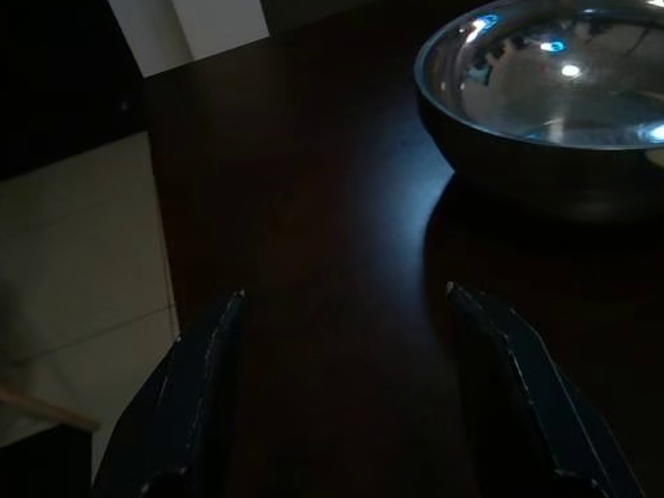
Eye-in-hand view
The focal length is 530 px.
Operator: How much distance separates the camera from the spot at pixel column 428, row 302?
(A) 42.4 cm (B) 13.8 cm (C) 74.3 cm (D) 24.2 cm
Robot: D
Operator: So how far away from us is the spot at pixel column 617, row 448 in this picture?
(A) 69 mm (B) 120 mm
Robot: A
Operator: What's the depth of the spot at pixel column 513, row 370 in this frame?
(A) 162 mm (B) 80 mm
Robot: B
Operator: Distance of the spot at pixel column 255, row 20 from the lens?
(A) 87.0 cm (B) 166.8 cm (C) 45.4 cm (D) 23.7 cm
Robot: A
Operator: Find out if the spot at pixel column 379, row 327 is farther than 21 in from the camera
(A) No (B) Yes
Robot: A
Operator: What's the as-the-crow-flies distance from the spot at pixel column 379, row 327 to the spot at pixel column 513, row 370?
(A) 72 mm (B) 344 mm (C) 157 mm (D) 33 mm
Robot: C
